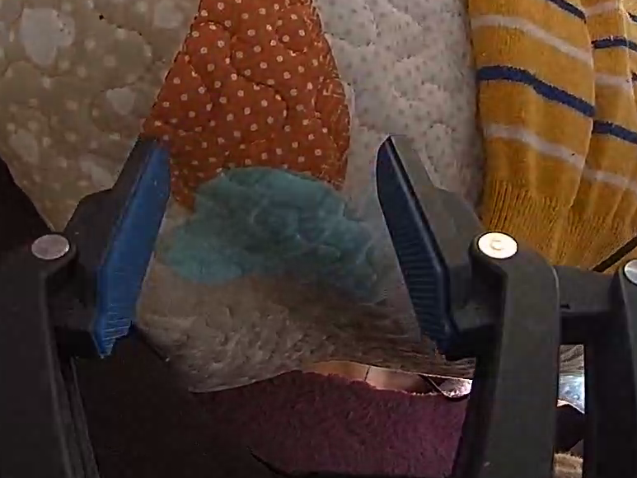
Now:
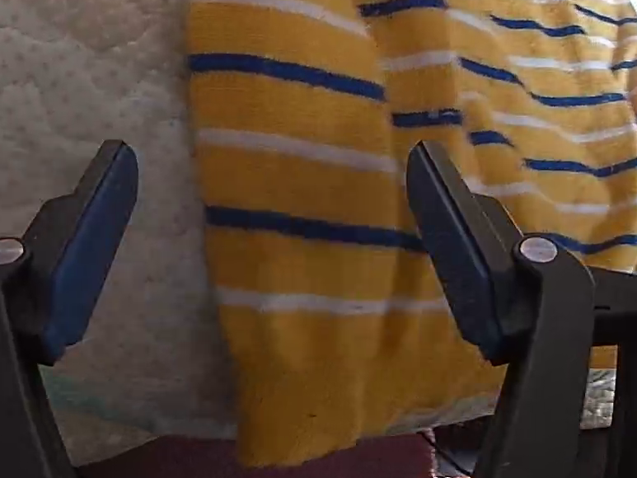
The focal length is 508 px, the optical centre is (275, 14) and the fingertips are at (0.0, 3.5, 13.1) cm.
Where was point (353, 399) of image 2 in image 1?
[554, 240]
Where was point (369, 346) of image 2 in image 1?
[571, 193]
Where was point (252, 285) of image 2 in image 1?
[511, 126]
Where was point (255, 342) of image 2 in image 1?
[509, 172]
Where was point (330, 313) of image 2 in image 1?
[557, 156]
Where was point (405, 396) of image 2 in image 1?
[587, 252]
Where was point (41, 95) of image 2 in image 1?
out of view
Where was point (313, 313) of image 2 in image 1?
[548, 153]
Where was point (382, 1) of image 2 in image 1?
out of view
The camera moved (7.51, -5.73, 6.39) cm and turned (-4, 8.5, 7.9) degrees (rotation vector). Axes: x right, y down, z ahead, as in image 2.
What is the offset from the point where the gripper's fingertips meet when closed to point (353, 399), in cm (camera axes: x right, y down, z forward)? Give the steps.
In image 1: (554, 240)
Lens distortion: too large to triangulate
Depth by eye: about 12.2 cm
Right of the camera: about 2.4 cm
Down from the camera: about 11.9 cm
Offset = (right, down, depth) - fingertips = (2.4, 11.9, 12.2) - (0.0, 3.5, 13.1) = (2.4, 8.4, -0.9) cm
Between the fingers? no
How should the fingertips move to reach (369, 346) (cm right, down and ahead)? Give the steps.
In image 1: (571, 193)
Lens distortion: too large to triangulate
Depth by eye: about 13.1 cm
Right of the camera: about 2.9 cm
Down from the camera: about 10.3 cm
Offset = (right, down, depth) - fingertips = (2.9, 10.3, 13.1) - (0.0, 3.5, 13.1) = (2.9, 6.8, 0.0) cm
Between the fingers? no
